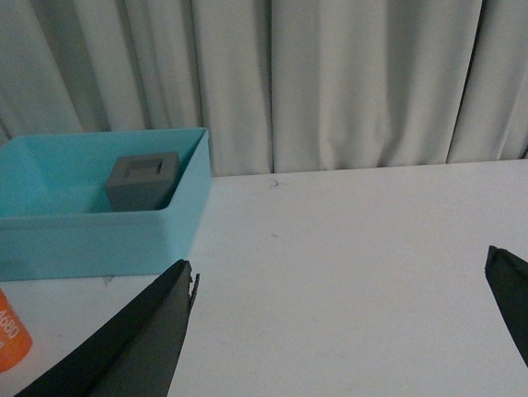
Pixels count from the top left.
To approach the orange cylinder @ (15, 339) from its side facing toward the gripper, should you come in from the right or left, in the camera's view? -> right
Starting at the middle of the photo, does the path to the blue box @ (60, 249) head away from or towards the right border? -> away from
